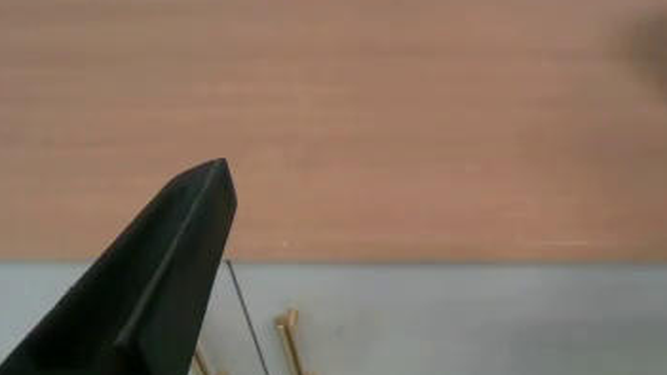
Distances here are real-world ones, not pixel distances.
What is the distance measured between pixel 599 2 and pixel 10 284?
0.588 metres

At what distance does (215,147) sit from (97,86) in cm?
15.6

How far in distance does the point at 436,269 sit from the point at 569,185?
0.115m

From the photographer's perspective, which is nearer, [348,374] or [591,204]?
[591,204]

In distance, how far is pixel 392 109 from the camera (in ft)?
1.681

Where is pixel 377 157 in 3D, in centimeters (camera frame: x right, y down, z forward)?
(3.4, -2.3, 46.8)

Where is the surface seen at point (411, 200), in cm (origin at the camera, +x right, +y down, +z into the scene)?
(5.5, 0.9, 43.0)

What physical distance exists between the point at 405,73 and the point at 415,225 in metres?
0.188

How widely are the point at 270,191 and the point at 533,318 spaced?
213mm

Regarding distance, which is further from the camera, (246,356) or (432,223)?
(246,356)

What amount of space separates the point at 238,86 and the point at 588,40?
327 mm

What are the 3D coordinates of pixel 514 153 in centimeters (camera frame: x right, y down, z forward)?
(13.6, -2.6, 45.6)

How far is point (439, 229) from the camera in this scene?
407 millimetres

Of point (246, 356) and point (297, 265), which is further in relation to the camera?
point (246, 356)

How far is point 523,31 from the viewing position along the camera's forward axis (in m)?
0.592

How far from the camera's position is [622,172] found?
0.429 meters

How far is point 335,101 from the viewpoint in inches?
20.74

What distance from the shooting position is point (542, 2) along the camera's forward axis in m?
0.634

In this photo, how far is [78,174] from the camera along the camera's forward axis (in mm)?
492

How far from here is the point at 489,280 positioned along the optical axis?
411 mm

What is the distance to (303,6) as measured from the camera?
26.22 inches
